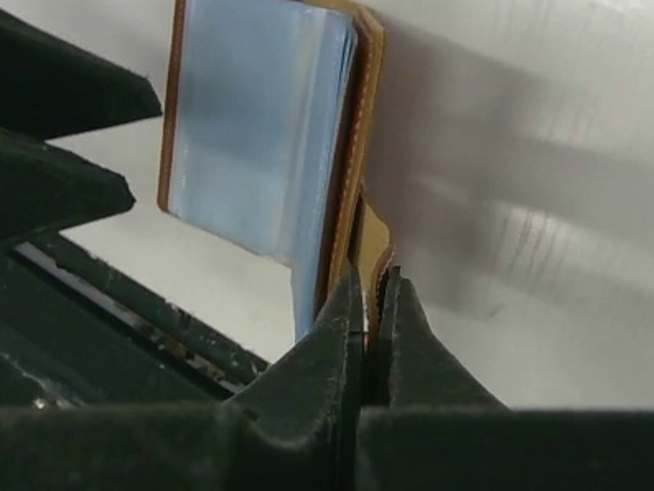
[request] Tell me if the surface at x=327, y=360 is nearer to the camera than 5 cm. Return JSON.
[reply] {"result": false}
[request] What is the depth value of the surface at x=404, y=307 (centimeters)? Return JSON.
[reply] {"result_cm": 12.0}
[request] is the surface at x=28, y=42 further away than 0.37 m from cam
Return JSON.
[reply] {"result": false}
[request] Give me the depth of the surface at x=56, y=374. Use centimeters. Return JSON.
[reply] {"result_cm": 38.9}
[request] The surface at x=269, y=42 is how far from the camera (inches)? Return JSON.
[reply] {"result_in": 8.8}
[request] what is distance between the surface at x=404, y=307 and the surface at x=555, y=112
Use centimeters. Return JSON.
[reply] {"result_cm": 9.4}
